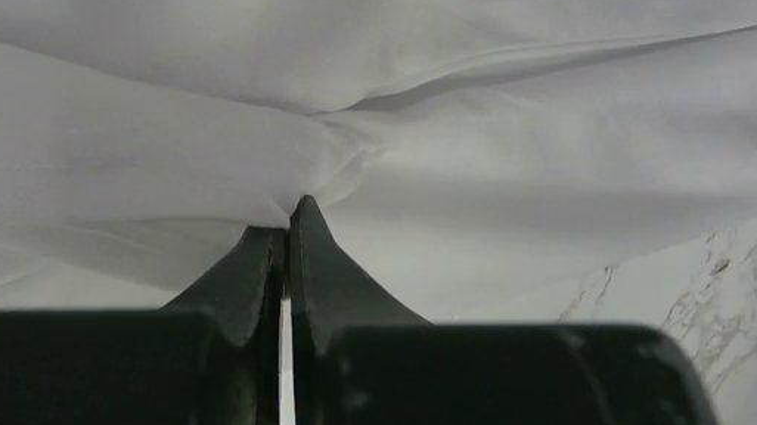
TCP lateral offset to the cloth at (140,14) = 3.7 cm to the left
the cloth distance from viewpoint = 14.5 cm
